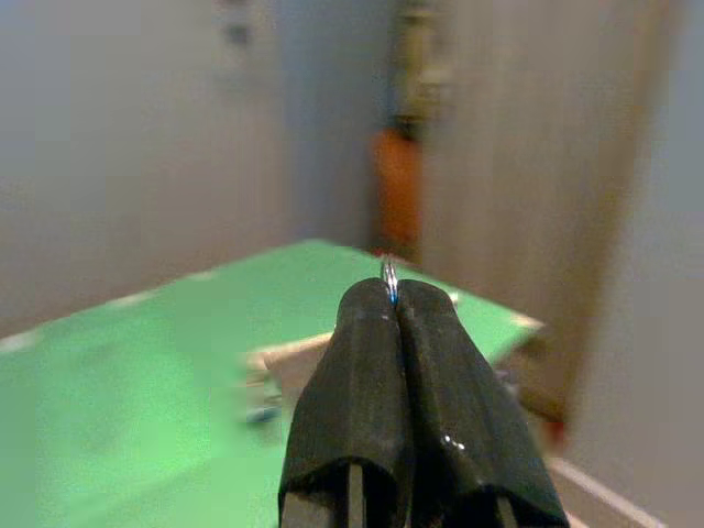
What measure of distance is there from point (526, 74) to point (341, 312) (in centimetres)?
92.8

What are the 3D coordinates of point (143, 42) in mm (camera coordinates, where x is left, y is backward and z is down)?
(389, -819, -401)

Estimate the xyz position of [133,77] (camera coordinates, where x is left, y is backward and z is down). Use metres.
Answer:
(0.412, -0.827, -0.341)

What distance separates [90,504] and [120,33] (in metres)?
0.794

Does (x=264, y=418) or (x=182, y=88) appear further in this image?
(x=182, y=88)

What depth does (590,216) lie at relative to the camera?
868 millimetres

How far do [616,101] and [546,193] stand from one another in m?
0.200

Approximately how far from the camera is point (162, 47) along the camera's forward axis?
83.9 centimetres

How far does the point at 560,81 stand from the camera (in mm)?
837

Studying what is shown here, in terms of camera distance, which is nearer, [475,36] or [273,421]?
[273,421]

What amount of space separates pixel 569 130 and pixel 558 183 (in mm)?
101

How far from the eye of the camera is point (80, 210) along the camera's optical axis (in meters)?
0.838

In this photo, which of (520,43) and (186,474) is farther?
(520,43)

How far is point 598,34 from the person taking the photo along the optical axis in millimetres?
791

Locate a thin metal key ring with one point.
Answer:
(391, 281)

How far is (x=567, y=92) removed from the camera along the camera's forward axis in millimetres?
836

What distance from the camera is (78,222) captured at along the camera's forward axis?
0.841 meters

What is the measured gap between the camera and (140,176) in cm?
88.2
